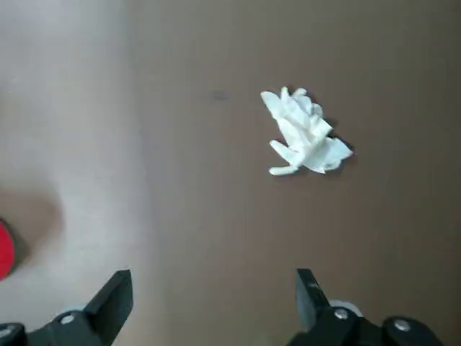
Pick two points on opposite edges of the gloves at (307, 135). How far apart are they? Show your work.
Real span ≈ 16.9 cm
Edges: (303, 88), (311, 170)
Apparent span = sqrt((311 - 303)^2 + (170 - 88)^2) = 82 px
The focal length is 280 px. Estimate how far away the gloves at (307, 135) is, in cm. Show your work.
Depth = focal length * real span / apparent span = 280 * 16.9 / 82 = 57.7 cm
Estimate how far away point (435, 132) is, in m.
0.57
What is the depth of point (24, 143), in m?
0.60
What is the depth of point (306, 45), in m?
0.56
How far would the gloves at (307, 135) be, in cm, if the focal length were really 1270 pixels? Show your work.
Depth = focal length * real span / apparent span = 1270 * 16.9 / 82 = 261.7 cm
